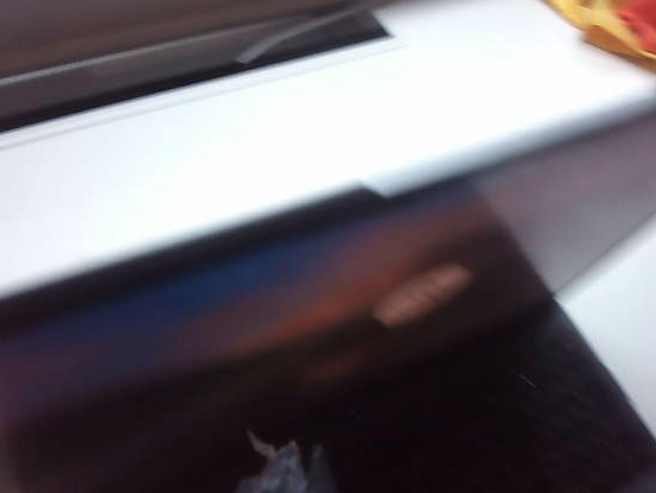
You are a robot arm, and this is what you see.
Question: Tell me the distance from the viewpoint to the spot at pixel column 588, row 8.
(A) 23.8 inches
(B) 15.8 inches
Answer: A

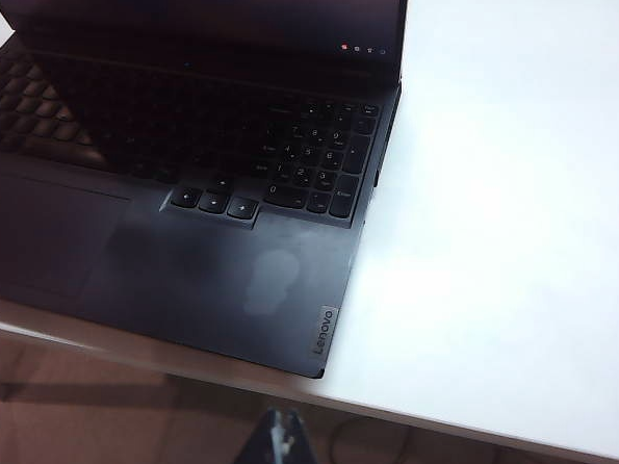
Question: Tell me the distance from the viewpoint to the spot at pixel column 447, row 102.
(A) 15.1 inches
(B) 30.8 inches
(C) 21.6 inches
Answer: A

